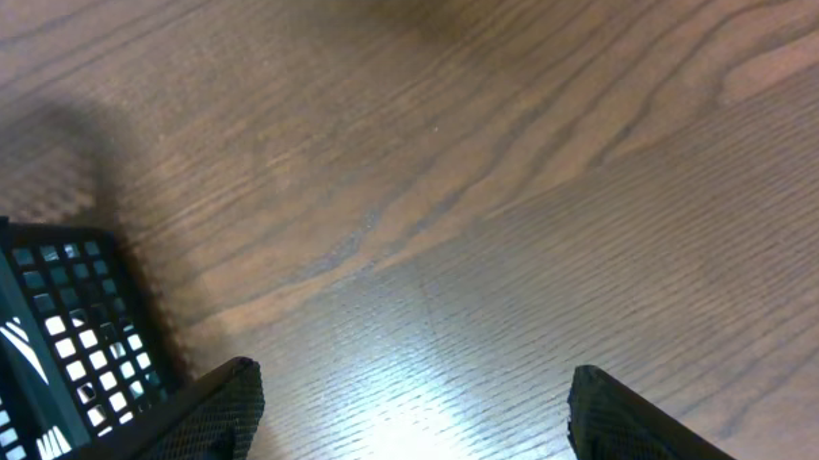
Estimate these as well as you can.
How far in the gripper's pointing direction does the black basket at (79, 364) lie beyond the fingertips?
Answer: The approach depth from the fingertips to the black basket at (79, 364) is about 3.8 inches.
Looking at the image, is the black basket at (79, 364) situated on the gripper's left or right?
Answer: Relative to the end effector, the black basket at (79, 364) falls on the left.
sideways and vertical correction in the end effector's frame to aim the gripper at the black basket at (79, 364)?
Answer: In the gripper frame, pointing the fingers straight at the black basket at (79, 364) calls for a shift of 6.6 inches left and 3.0 inches down.
